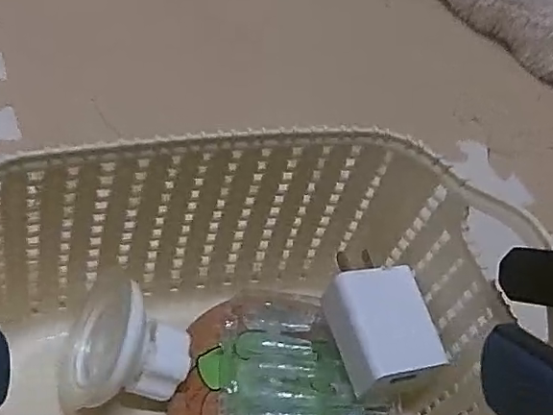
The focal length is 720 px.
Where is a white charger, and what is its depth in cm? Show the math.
Pixel: (377, 313)
Edge pixels: (357, 269), (405, 383)
Size in the image = sqrt((405 - 357)**2 + (383 - 269)**2) = 124 px
Actual size ~ 4.9 cm
Depth = focal length * actual size / size in the image = 720 * 4.9 / 124 = 28.5 cm
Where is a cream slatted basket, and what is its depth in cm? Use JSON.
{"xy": [206, 218], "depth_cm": 27.6}
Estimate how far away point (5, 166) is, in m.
0.216
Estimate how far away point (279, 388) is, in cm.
26.6
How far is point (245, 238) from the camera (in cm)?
29.3
